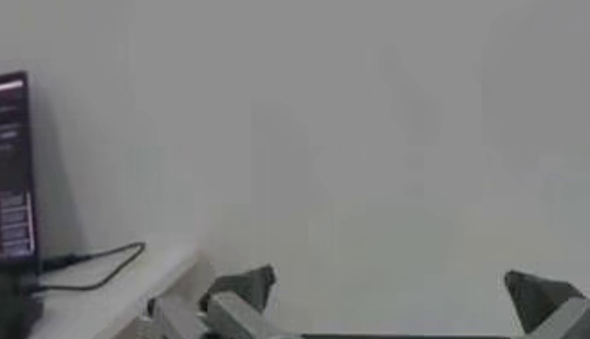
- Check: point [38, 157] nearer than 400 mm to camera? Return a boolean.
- False
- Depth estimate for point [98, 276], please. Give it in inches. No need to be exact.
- 28 in.
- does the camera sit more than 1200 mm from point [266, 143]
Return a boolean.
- False
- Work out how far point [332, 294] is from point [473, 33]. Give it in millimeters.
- Somewhere around 355 mm.
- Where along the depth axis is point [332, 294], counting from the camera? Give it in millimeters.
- That's 738 mm.
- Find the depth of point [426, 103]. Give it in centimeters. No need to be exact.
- It's 67 cm away.
